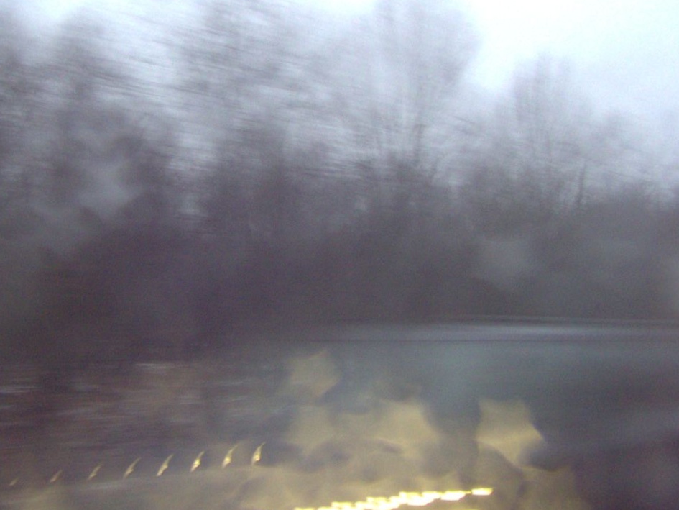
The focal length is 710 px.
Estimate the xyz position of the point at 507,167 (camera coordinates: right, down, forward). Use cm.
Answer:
(440, -222, 2039)

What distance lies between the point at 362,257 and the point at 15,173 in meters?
11.2

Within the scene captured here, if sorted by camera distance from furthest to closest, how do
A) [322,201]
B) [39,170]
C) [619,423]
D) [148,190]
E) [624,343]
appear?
1. [322,201]
2. [148,190]
3. [39,170]
4. [624,343]
5. [619,423]

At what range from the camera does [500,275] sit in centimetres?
2113

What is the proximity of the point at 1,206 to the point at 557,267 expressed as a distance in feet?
47.5

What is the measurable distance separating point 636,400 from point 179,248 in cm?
1080

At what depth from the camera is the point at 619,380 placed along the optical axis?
4.84m

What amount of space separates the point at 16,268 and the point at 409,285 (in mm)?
12945

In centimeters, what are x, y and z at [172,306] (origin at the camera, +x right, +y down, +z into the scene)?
(-291, 85, 1196)

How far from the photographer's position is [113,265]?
12258 mm

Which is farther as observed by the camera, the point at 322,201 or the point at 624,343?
the point at 322,201

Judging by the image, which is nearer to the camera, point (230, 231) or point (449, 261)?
point (230, 231)

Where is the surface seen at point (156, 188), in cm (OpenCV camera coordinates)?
(-372, -130, 1412)

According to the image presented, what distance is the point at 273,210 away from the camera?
59.9 ft

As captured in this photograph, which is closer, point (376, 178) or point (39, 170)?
point (39, 170)

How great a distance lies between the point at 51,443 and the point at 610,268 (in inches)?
609

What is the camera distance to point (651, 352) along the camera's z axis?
15.3 feet

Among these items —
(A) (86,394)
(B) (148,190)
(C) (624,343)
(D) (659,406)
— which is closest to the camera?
(D) (659,406)

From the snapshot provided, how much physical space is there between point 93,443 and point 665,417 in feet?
44.2

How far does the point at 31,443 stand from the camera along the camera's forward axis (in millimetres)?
14693

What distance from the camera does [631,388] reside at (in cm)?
485

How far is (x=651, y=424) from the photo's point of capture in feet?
12.5

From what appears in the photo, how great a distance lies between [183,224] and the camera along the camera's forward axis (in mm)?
13609
